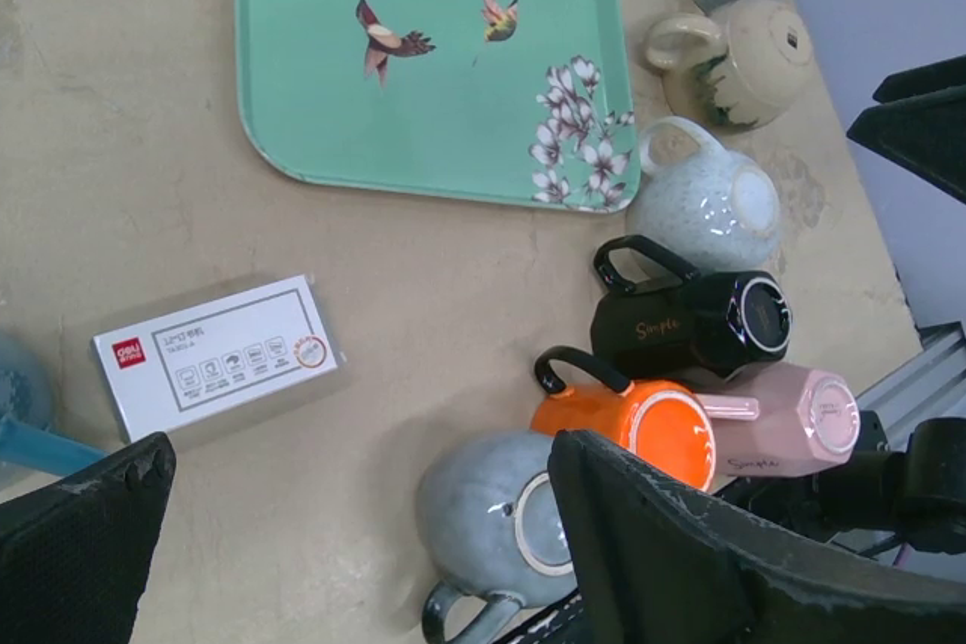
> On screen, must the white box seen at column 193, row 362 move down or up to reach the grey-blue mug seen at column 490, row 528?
down
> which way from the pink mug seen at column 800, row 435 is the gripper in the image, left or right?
left
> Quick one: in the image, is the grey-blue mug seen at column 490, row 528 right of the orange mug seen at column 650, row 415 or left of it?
left
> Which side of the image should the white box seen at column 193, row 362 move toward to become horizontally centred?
right
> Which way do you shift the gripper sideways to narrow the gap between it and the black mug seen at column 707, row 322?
right
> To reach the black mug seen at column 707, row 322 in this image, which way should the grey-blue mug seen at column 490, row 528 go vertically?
up
